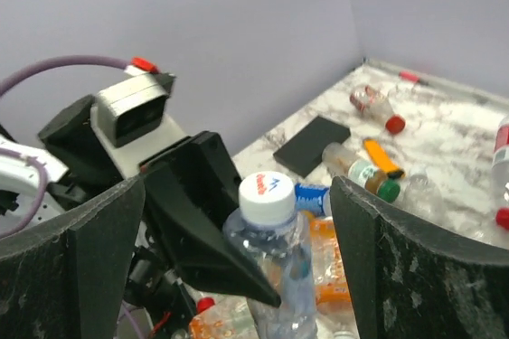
Between the blue-labelled bottle at (266, 228) and the red-labelled bottle at (368, 99), the lens is nearest to the blue-labelled bottle.
The red-labelled bottle at (368, 99) has a width of 6.1 cm.
